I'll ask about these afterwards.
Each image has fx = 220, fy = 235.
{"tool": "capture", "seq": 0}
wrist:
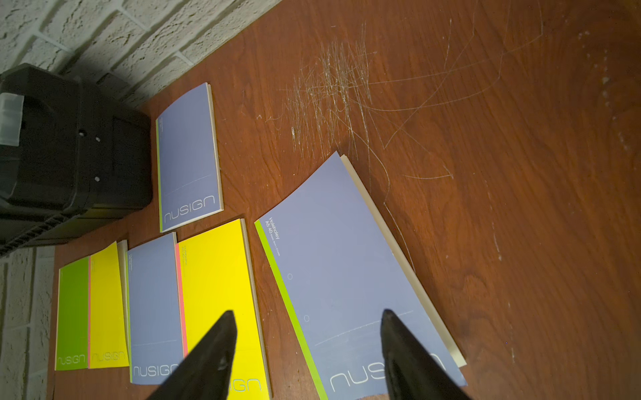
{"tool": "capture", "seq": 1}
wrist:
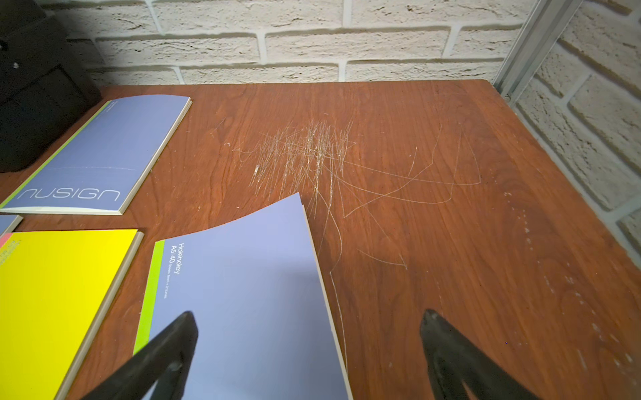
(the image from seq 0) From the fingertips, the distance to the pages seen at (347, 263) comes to 15.8 cm.
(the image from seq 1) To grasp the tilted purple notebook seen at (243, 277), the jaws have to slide left.
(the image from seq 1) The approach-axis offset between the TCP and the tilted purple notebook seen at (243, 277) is 8.2 cm.
